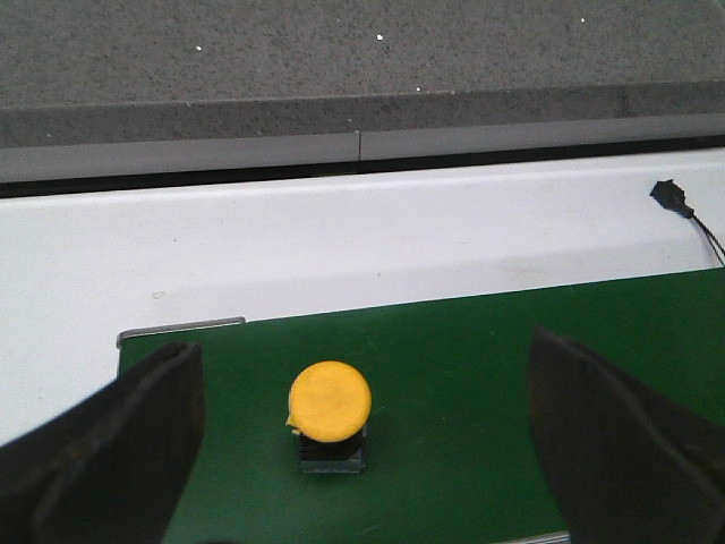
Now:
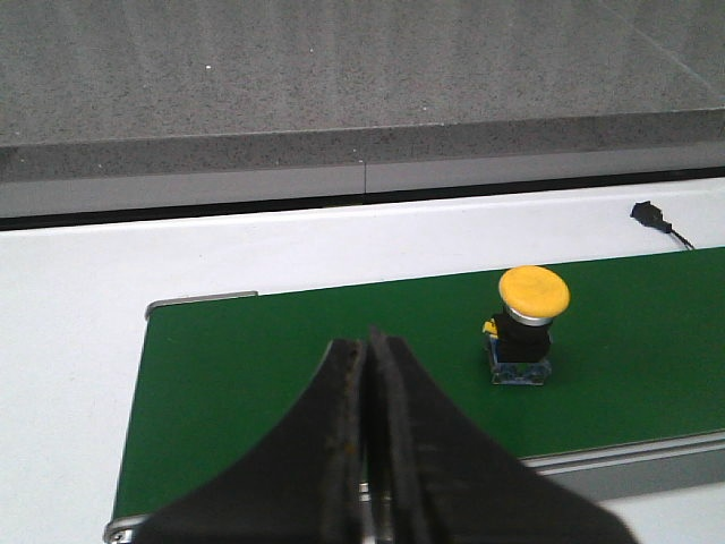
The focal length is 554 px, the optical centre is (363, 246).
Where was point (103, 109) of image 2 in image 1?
[47, 60]
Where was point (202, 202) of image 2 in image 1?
[173, 170]
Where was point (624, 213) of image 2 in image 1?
[644, 192]
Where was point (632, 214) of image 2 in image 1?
[652, 194]
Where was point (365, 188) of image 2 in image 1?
[360, 156]
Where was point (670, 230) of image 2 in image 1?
[691, 215]
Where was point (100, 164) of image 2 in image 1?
[49, 133]
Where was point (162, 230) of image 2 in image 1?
[129, 204]
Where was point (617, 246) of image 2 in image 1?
[634, 233]
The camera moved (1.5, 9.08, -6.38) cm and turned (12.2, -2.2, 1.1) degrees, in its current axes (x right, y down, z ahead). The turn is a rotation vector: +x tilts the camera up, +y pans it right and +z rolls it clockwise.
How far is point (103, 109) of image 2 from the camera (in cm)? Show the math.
Match in image 1: (47, 60)
Lens distortion: small
With the camera's turn undone = (47, 60) rotated by (-12.2, 2.2, -1.1) degrees = (86, 192)
Shift in y = 192 − 109 = 83 px
Pixels from centre = 192 − 246 = -54 px
Depth = (focal length × move down − pixels from centre × move ahead) ÷ shift = (554 × 9.08 − (-54) × (-6.38)) ÷ 83 = (5030.32 − 344.52) ÷ 83 = 4685.8 ÷ 83 = 56.5 cm
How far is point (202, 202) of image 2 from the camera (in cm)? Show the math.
Match in image 1: (173, 170)
Lens distortion: small
With the camera's turn undone = (173, 170) rotated by (-12.2, 2.2, -1.1) degrees = (197, 292)
Shift in y = 292 − 202 = 90 px
Pixels from centre = 292 − 246 = 46 px
Depth = (focal length × move down − pixels from centre × move ahead) ÷ shift = (554 × 9.08 − 46 × (-6.38)) ÷ 90 = (5030.32 − (-293.48)) ÷ 90 = 5323.8 ÷ 90 = 59.2 cm
